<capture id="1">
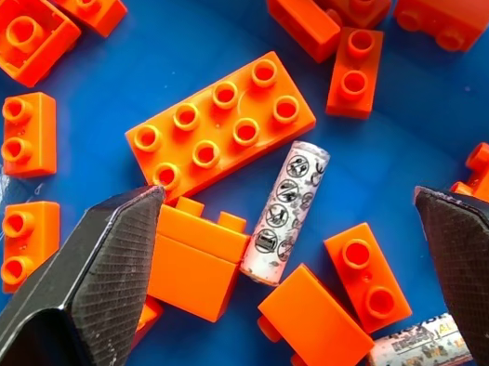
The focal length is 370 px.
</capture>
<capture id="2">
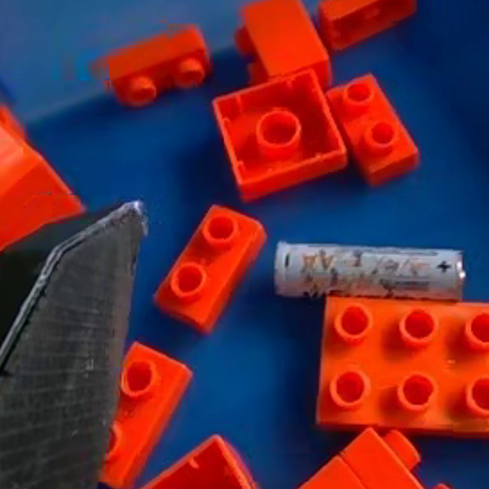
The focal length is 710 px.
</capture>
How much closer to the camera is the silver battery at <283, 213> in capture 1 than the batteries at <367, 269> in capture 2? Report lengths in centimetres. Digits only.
5.4
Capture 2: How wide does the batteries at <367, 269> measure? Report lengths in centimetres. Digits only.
1.2
